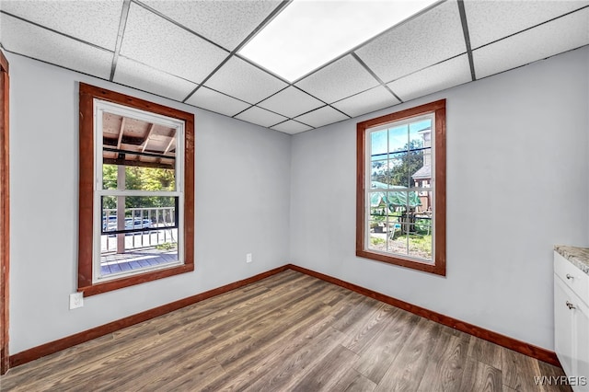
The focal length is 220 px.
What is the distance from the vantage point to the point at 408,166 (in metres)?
2.68

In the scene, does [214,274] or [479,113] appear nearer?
[479,113]

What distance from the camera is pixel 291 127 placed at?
3559 mm

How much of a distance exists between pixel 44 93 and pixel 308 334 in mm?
3145

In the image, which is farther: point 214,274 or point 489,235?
point 214,274

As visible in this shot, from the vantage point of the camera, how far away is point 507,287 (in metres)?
1.93

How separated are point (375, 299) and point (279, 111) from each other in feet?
8.98

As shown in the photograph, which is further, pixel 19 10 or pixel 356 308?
pixel 356 308

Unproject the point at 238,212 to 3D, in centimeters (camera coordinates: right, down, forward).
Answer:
(-82, 24, 322)

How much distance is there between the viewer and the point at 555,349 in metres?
1.70

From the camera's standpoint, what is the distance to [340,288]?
315 cm

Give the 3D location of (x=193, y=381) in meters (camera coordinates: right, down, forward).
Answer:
(-0.72, 1.32, 1.57)

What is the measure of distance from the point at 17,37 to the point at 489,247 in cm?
409

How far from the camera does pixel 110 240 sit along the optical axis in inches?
153

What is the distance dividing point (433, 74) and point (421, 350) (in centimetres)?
245

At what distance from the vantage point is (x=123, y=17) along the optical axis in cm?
137

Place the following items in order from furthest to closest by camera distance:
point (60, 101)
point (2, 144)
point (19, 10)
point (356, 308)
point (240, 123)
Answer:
point (240, 123)
point (356, 308)
point (60, 101)
point (2, 144)
point (19, 10)

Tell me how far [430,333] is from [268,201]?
2.61 meters

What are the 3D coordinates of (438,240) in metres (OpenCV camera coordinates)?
(1.52, 0.47, 2.32)

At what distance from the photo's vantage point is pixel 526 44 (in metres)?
1.60

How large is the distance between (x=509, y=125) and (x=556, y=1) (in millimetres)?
954

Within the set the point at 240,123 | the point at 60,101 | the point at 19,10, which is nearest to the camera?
the point at 19,10

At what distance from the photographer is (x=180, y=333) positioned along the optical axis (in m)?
2.11
